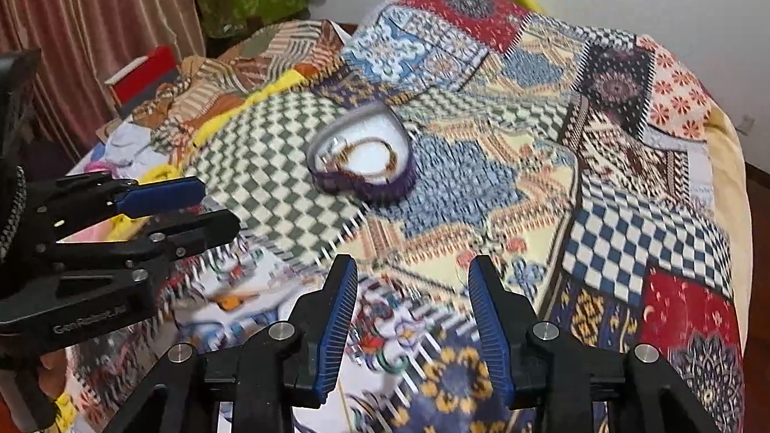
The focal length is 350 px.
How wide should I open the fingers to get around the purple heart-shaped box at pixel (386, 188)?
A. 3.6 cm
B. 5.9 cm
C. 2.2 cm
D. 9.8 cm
D.
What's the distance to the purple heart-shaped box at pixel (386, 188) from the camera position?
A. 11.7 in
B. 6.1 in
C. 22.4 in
A.
